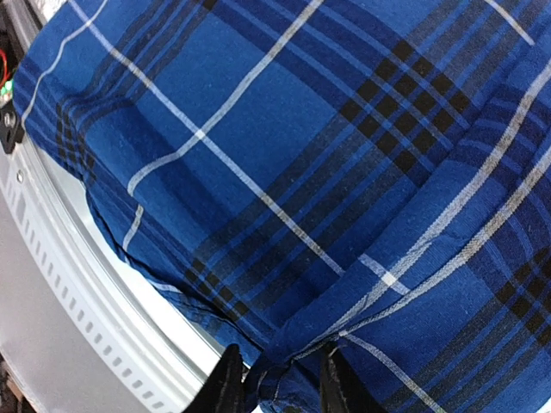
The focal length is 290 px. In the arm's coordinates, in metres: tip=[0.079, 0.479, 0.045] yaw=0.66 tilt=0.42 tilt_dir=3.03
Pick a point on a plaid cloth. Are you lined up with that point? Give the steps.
Plaid cloth: at (318, 171)
Where the gripper would land: (300, 316)
Error right in the picture ≈ 0.007 m
Error up in the picture ≈ 0.061 m
Picture right, in the arm's axes = (cos(yaw), sin(yaw)) = (cos(0.66), sin(0.66)) = (0.790, 0.613)
Picture up, in the arm's axes = (-sin(yaw), cos(yaw)) = (-0.613, 0.790)
Move = error right × picture right + error up × picture up = 0.007 × (0.790, 0.613) + 0.061 × (-0.613, 0.790) = (-0.032, 0.052) m
Target = tip + move = (0.079, 0.479) + (-0.032, 0.052) = (0.047, 0.531) m
Length of the move = √((-0.032)² + 0.052²) = 0.061 m
Lined up (within 0.02 m)? 0.061 ≥ 0.02, so no
